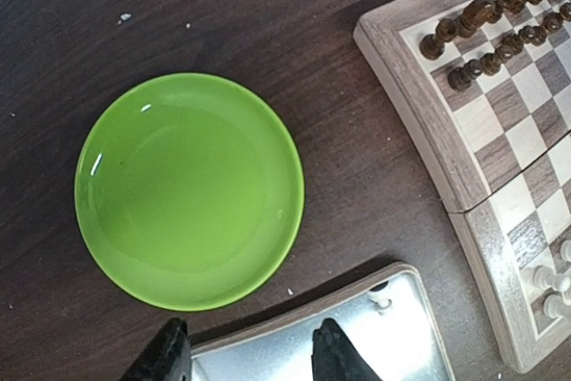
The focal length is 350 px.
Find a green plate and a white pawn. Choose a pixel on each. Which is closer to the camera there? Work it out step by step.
Green plate: at (188, 185), depth ≈ 22.5 cm
White pawn: at (542, 281), depth ≈ 16.9 cm
Compare the depths: 16.9 < 22.5
Answer: white pawn
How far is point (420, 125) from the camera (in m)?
0.198
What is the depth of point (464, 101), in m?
0.196
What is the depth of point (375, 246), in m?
0.214
